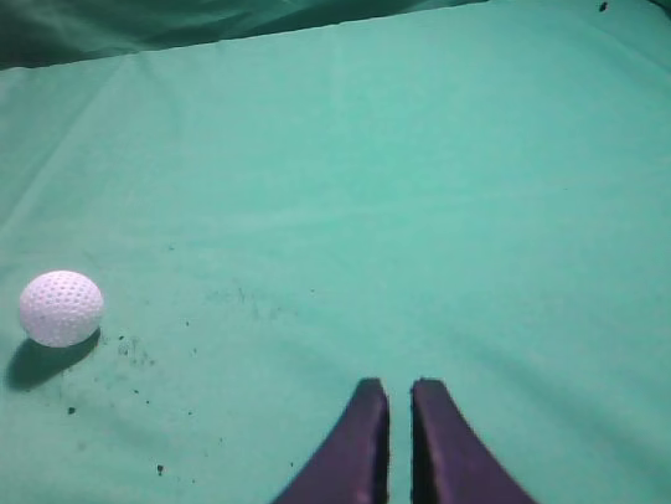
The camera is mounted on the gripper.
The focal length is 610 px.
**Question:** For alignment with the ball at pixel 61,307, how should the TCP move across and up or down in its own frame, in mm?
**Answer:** You'd move 166mm to the left and 84mm down.

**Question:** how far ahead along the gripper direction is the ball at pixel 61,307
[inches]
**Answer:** Approximately 6.9in.

